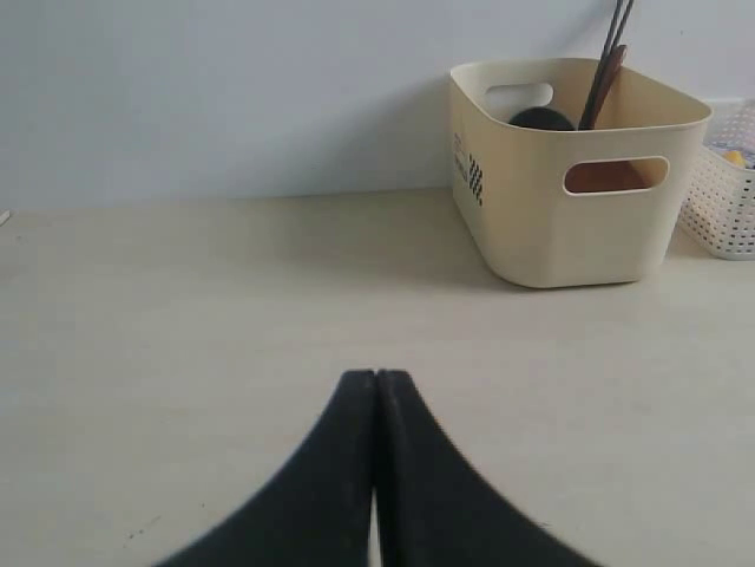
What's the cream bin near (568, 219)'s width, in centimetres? About 23.4 centimetres.
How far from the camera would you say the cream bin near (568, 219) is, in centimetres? About 45.5 centimetres.
